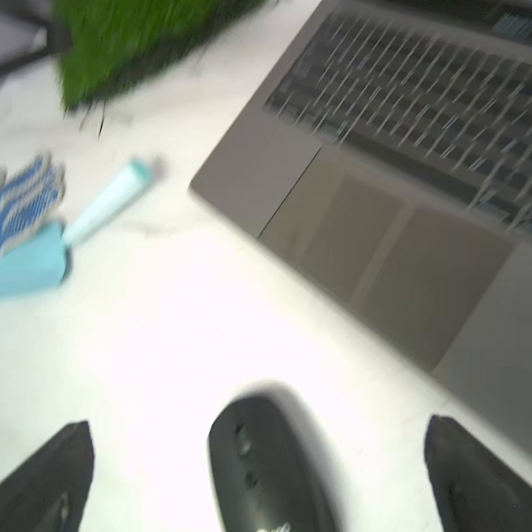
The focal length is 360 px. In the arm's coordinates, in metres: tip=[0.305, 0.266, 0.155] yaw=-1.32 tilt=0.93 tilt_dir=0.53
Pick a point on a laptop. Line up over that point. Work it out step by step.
Laptop: pixel (493, 152)
Spot straight below the gripper: (338, 421)
Offset right in the picture ≈ 0.111 m
Offset up in the picture ≈ 0.145 m
Picture right, in the arm's axes = (cos(yaw), sin(yaw)) = (cos(-1.32), sin(-1.32)) = (0.248, -0.969)
Picture up, in the arm's axes = (-sin(yaw), cos(yaw)) = (0.969, 0.248)
Move = offset right · picture right + offset up · picture up = 0.111 · (0.248, -0.969) + 0.145 · (0.969, 0.248) = (0.168, -0.072) m
New position = tip + move = (0.305, 0.266) + (0.168, -0.072) = (0.473, 0.194) m
Distance to move = √(0.168² + (-0.072)²) = 0.183 m
Lined up already (within 0.02 m)? 0.183 ≥ 0.02, so no
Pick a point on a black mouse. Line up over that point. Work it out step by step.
Black mouse: pixel (270, 497)
Spot straight below the gripper: (338, 421)
Offset right in the picture ≈ -0.037 m
Offset up in the picture ≈ -0.035 m
Picture right, in the arm's axes = (cos(yaw), sin(yaw)) = (cos(-1.32), sin(-1.32)) = (0.248, -0.969)
Picture up, in the arm's axes = (-sin(yaw), cos(yaw)) = (0.969, 0.248)
Move = offset right · picture right + offset up · picture up = -0.037 · (0.248, -0.969) + (-0.035) · (0.969, 0.248) = (-0.043, 0.027) m
New position = tip + move = (0.305, 0.266) + (-0.043, 0.027) = (0.262, 0.293) m
Distance to move = √((-0.043)² + 0.027²) = 0.051 m
Lined up already (within 0.02 m)? 0.051 ≥ 0.02, so no
